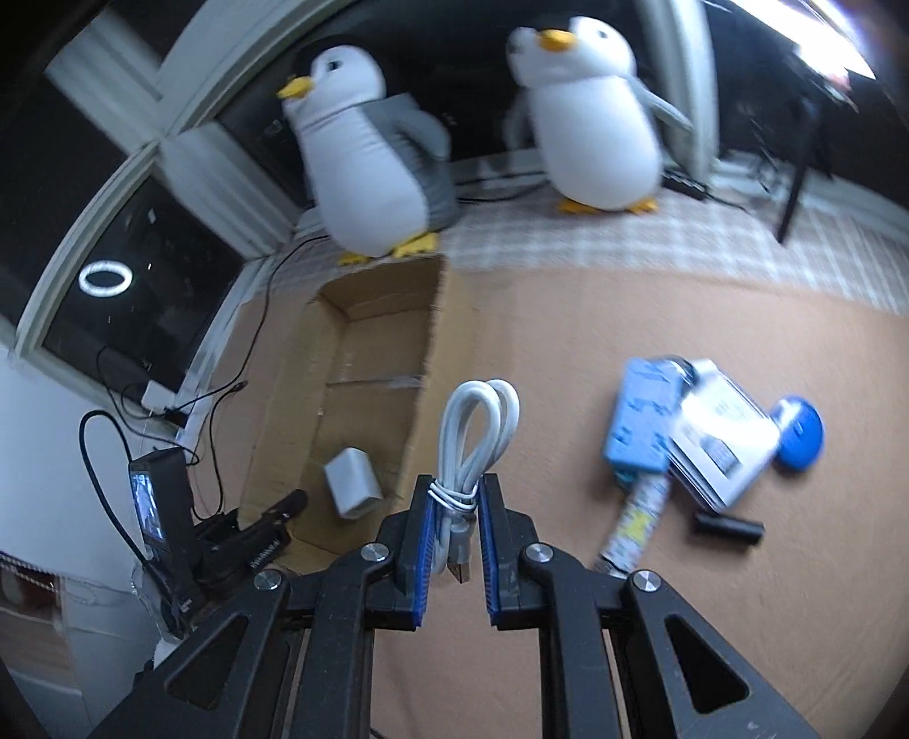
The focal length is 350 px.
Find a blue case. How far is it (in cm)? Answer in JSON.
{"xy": [642, 424], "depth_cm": 18.9}
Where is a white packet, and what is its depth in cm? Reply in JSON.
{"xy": [722, 444], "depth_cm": 16.7}
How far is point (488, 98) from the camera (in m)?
0.315
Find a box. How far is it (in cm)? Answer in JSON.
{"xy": [438, 341], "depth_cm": 23.7}
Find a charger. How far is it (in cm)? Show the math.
Pixel: (353, 484)
Edges: (341, 450), (364, 515)
Size in the image = √((364 - 341)² + (515 - 450)²) = 69 px
True size ≈ 5.5 cm
Depth = focal length · true size / size in the image = 350 · 5.5 / 69 = 27.9 cm
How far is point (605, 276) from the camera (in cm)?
27.5
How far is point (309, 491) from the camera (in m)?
0.306
